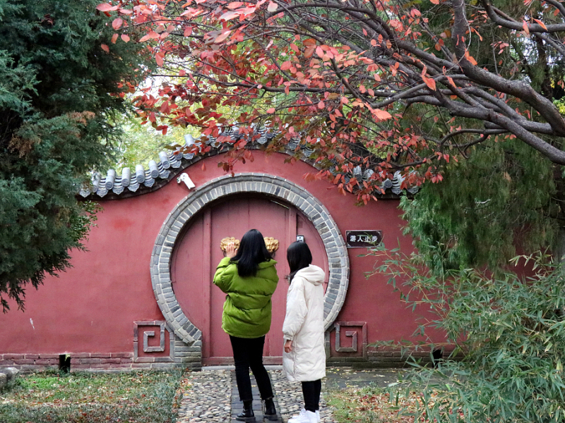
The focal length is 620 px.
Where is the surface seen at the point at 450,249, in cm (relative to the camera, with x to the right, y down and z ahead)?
(183, 42, 673)

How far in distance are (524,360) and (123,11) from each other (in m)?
3.06

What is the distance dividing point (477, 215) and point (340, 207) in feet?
6.88

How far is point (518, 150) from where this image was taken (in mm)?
5676

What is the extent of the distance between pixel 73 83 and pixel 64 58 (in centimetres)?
19

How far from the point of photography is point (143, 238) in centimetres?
790

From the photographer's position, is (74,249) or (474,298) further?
(74,249)

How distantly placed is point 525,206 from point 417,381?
2801mm

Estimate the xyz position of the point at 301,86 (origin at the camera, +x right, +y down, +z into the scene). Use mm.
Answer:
(134, -861, 4245)

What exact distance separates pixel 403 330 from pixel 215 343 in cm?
243

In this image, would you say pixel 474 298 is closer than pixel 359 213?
Yes

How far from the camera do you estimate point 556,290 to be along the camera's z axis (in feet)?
13.2

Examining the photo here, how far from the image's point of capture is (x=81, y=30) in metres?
4.23

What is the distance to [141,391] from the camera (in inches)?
256

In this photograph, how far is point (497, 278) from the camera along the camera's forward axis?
6285mm

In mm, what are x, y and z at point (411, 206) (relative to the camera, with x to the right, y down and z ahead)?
(1527, -54, 7306)

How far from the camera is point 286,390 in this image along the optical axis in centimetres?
643

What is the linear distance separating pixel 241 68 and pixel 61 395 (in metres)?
4.02

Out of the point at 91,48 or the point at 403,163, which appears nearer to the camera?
the point at 91,48

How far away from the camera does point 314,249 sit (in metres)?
8.10

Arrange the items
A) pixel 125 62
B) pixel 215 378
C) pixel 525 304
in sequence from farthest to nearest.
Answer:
1. pixel 215 378
2. pixel 125 62
3. pixel 525 304

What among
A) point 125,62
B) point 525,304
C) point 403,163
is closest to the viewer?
point 525,304

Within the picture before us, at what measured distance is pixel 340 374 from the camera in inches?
294
